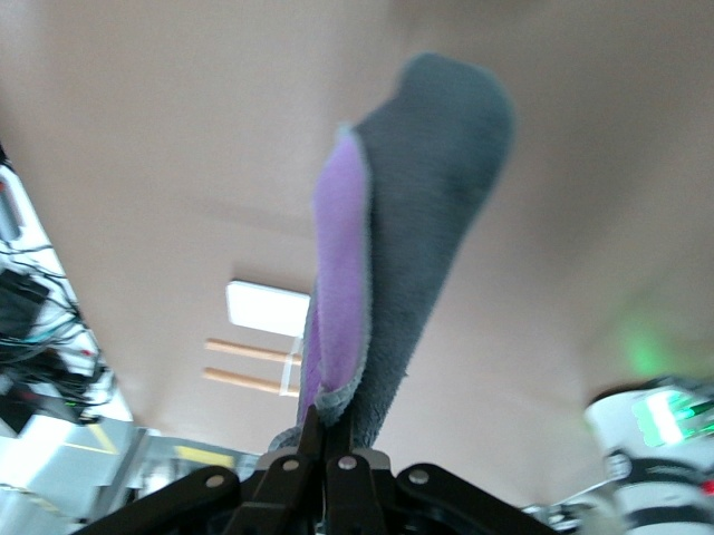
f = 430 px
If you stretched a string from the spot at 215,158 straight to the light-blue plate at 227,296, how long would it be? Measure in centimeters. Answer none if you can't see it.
none
